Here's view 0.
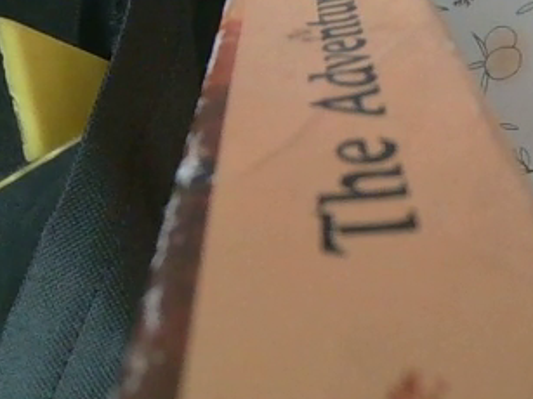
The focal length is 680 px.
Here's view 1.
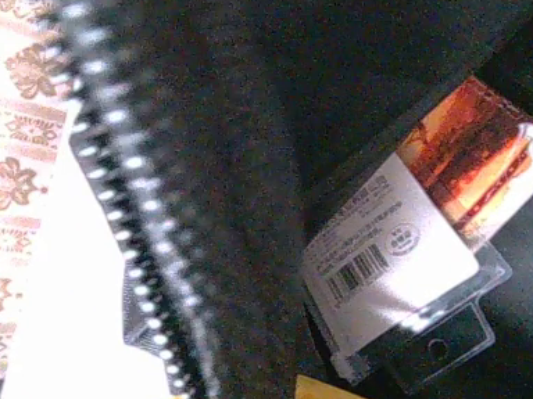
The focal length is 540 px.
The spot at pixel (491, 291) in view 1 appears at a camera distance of 24 centimeters.
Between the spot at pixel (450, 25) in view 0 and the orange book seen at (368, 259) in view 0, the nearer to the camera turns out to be the orange book seen at (368, 259) in view 0.
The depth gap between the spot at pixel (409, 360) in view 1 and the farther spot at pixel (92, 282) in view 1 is 28 centimeters.
